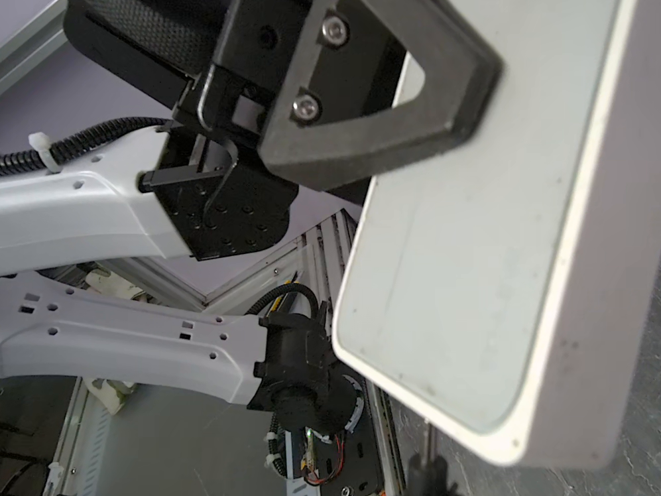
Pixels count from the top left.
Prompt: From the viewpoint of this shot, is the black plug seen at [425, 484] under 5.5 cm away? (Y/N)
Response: N.

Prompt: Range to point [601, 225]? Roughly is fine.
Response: About 6 cm.

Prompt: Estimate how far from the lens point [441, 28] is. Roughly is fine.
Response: About 9 cm.

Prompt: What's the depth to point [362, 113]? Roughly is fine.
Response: About 14 cm.

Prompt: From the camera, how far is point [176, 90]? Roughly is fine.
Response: About 23 cm.

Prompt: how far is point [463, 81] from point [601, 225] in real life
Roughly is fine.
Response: About 4 cm.

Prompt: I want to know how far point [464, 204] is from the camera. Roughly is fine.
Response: About 8 cm.

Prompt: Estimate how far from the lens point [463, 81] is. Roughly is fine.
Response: About 9 cm.

